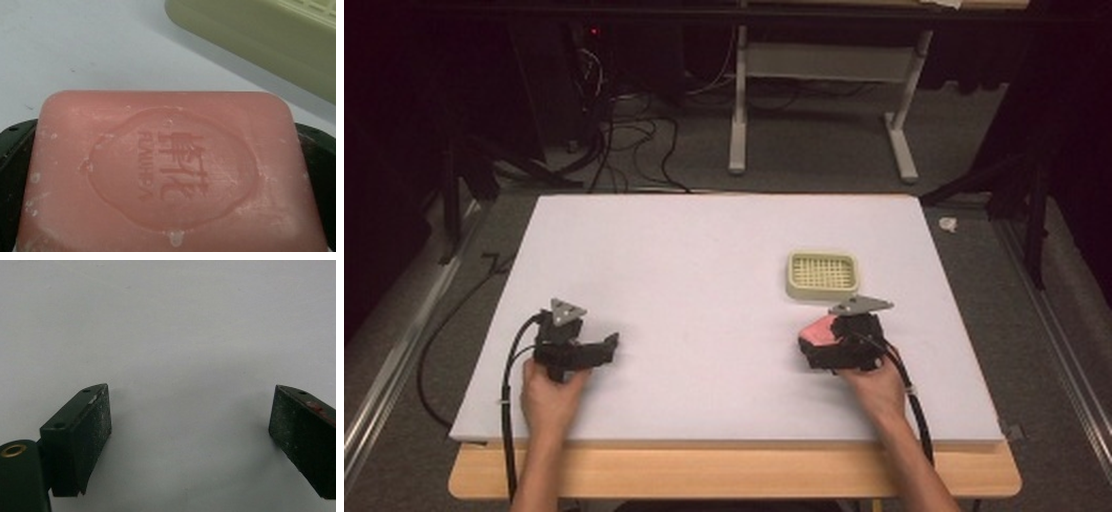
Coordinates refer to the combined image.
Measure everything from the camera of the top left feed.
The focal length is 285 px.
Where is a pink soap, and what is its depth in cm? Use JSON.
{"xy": [170, 182], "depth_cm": 6.8}
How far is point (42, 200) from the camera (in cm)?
6.8
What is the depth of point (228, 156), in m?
0.072
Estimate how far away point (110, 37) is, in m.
0.148
